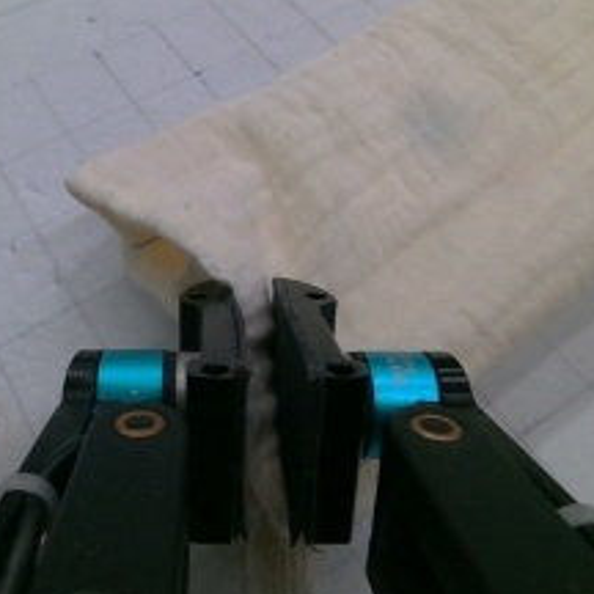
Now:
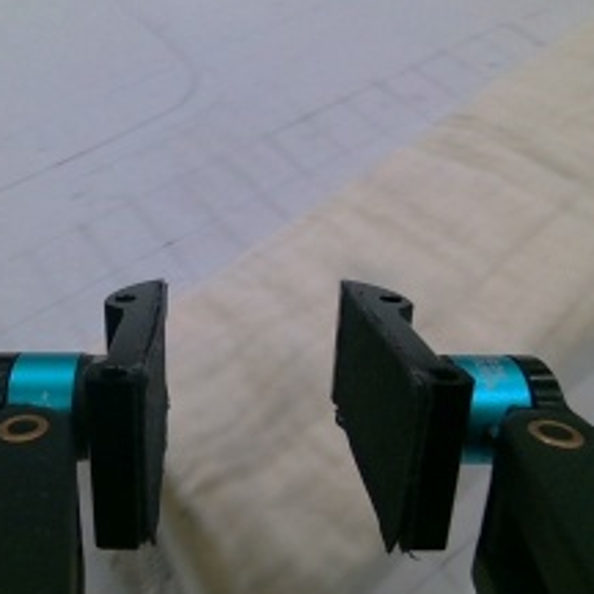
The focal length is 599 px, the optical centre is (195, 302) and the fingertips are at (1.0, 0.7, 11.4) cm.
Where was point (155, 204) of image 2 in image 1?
[183, 30]
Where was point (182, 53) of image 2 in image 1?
out of view
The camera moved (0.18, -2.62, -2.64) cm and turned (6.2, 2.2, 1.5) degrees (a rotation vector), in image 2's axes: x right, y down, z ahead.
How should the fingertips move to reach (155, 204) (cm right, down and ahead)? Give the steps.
Same point in image 1: (183, 30)
Lens distortion: small
Without the rotation = (183, 30) rotated by (-6.2, -2.2, -1.5) degrees = (155, 105)
Parallax in y = 105 - 204 = -99 px
Pixels from centre = 105 - 302 = -197 px
Depth = (focal length × move down - pixels from centre × move ahead) / parallax = (599 × (-2.62) - (-197) × (-2.64)) / (-99) = (-1569.38 - 520.08) / (-99) = -2089.46 / (-99) = 21.1 cm
Right of the camera = (x - centre x) × depth / focal length = (155 - 195) × 21.1 / 599 = -1.4 cm
Down from the camera = (y - centre y) × depth / focal length = (204 - 302) × 21.1 / 599 = -3.5 cm
Offset = (right, down, depth) - fingertips = (-1.4, -3.5, 21.1) - (1.0, 0.7, 11.4) = (-2.4, -4.2, 9.7) cm
Would closing now pinch that exact spot? no
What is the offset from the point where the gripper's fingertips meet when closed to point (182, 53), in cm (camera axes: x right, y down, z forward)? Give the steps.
Same point in image 1: out of view, so can't triangulate
Depth by eye ≈ 26.0 cm
Right of the camera = (x - centre x) × depth / focal length = (182 - 195) × 26.0 / 599 = -0.6 cm
Down from the camera = (y - centre y) × depth / focal length = (53 - 302) × 26.0 / 599 = -10.8 cm
Offset = (right, down, depth) - fingertips = (-0.6, -10.8, 26.0) - (1.0, 0.7, 11.4) = (-1.6, -11.5, 14.6) cm
Would closing now pinch that exact spot? no
